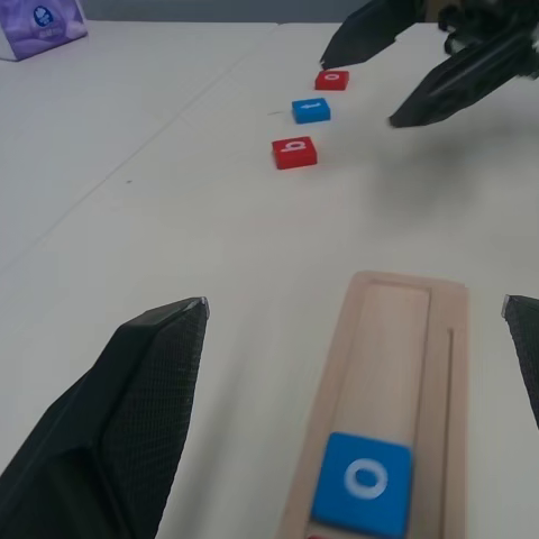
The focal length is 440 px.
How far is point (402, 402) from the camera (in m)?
0.195
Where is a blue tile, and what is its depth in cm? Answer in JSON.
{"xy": [364, 476], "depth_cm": 16.2}
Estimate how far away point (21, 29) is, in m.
0.612
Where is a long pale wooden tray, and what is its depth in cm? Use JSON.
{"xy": [394, 382], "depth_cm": 20.2}
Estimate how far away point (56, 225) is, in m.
0.315
